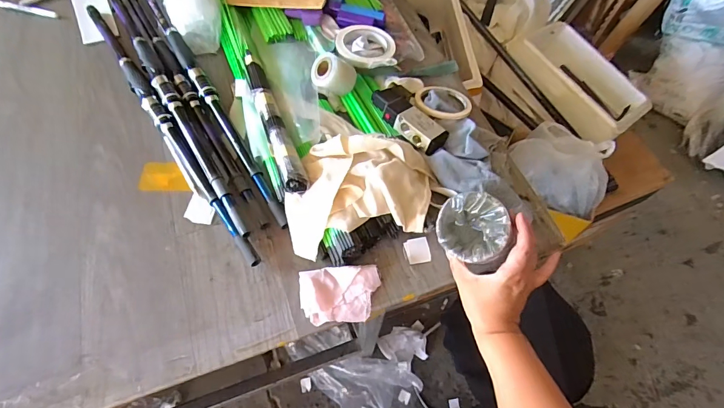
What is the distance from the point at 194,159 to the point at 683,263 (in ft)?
5.36

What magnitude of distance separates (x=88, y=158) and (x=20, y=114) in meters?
0.15

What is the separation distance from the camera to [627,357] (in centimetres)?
122.1

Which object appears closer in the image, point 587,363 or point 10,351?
point 10,351

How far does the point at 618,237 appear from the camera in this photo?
55.43 inches

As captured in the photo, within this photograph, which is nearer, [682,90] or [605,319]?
[605,319]

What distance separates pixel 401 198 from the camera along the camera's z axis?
0.50 m

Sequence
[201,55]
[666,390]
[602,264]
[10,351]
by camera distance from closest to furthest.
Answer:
[10,351] → [201,55] → [666,390] → [602,264]

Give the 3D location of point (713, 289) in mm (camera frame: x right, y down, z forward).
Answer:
(1223, 297, 1333)

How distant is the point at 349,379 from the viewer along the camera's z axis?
114.5 cm

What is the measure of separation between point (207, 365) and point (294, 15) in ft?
1.95

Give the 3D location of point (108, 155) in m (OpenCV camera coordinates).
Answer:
(-0.392, -0.075, 0.592)

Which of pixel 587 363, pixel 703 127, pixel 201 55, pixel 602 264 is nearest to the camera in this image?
pixel 201 55

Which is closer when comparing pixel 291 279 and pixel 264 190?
pixel 291 279

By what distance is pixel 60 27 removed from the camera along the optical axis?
715 mm

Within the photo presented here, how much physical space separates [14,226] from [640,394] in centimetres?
157.2

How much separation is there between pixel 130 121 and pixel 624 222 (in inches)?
64.06

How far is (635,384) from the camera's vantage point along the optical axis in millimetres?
1182

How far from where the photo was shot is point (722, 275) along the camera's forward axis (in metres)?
1.36

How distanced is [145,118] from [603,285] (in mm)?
1428

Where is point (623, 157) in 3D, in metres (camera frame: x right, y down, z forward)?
(0.715, -0.127, 1.049)

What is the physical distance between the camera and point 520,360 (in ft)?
1.32

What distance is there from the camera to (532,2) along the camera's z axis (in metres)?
1.08
